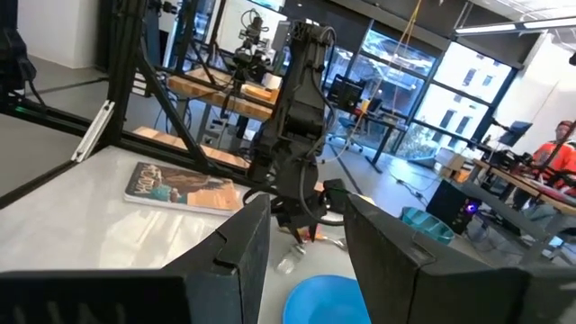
Tell me how far into the scene the surface at x=444, y=184 sits, measured from the camera. -> approx. 3.42 m
Please report how much more distance separates the camera from the surface at x=535, y=69 than from the surface at x=401, y=243. -> approx. 4.19 m
Give the 3D distance separating the surface at x=401, y=243 and the surface at x=444, y=184. -> approx. 3.82 m
Am I right that the surface at x=531, y=177 is closer to the camera than the surface at x=130, y=127, or not? -> no
What distance is the surface at x=554, y=150 from the camera at? -> approx. 3.19 m
How far is the surface at x=419, y=165 from me, looking through this camera? -> approx. 5.12 m
